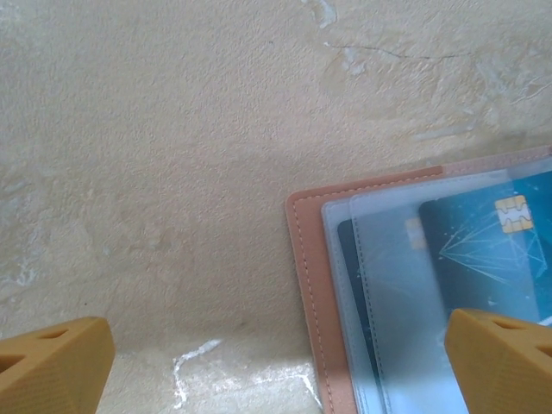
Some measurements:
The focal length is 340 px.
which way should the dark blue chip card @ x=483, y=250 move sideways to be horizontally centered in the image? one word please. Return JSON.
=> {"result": "left"}
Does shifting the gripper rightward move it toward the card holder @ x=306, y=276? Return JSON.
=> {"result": true}
